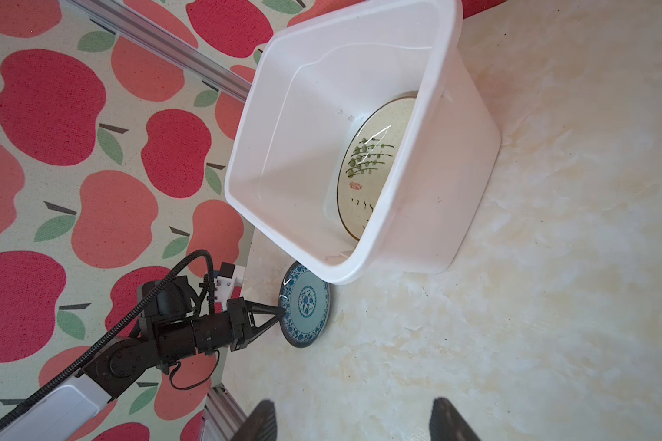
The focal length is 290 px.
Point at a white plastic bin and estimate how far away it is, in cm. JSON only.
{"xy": [375, 51], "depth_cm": 31.8}
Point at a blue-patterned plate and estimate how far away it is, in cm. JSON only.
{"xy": [305, 291], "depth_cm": 54.7}
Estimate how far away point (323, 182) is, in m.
0.542
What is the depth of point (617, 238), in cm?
25.6
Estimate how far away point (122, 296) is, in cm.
62.4
